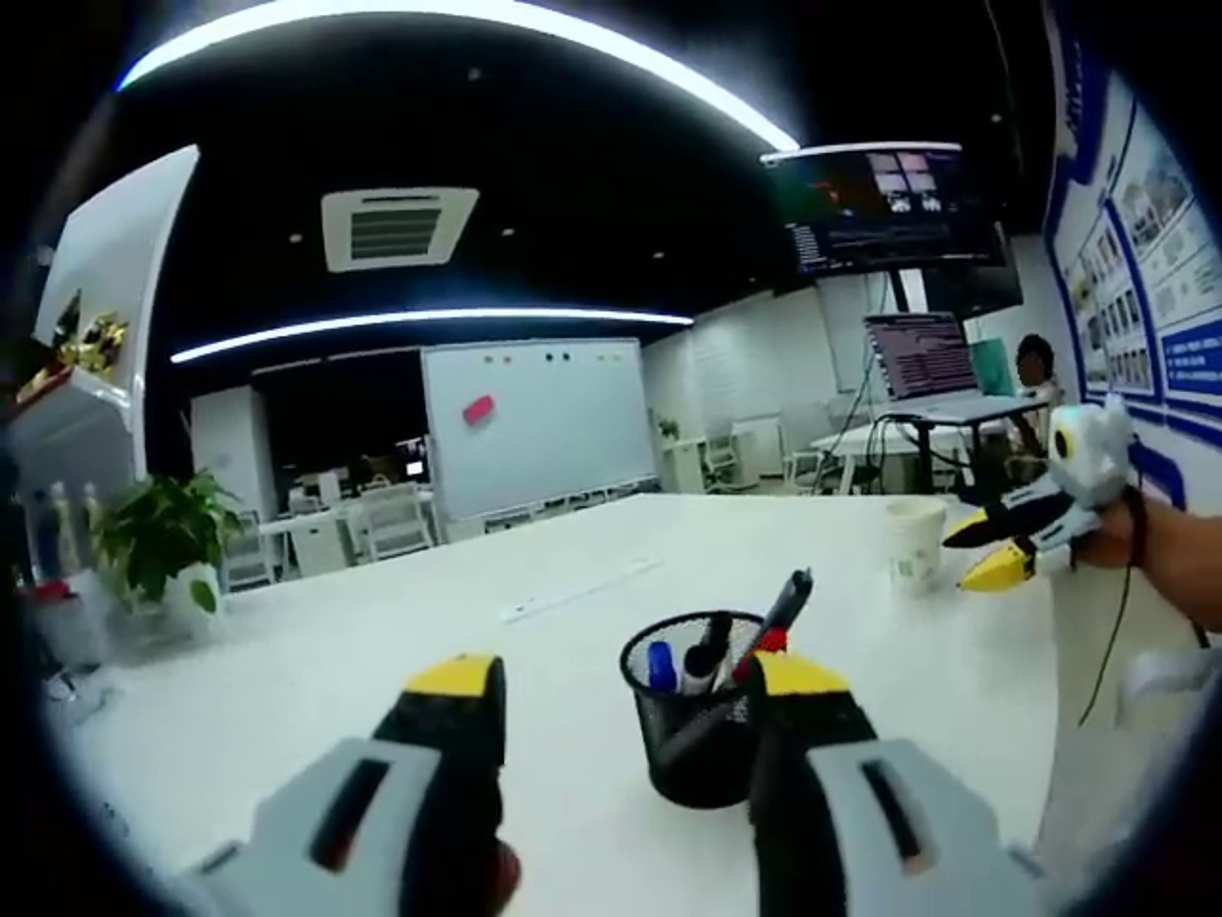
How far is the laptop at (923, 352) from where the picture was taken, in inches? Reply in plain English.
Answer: The camera sees the laptop at (923, 352) at a depth of 30.2 in.
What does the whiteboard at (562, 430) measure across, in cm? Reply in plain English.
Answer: The real width of the whiteboard at (562, 430) is roughly 57.6 cm.
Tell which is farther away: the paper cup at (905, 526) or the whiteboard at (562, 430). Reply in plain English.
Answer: Of the two, the paper cup at (905, 526) and the whiteboard at (562, 430), the farther is the whiteboard.
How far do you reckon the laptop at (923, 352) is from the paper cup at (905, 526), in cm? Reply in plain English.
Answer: The straight-line distance between the laptop at (923, 352) and the paper cup at (905, 526) is 71.9 cm.
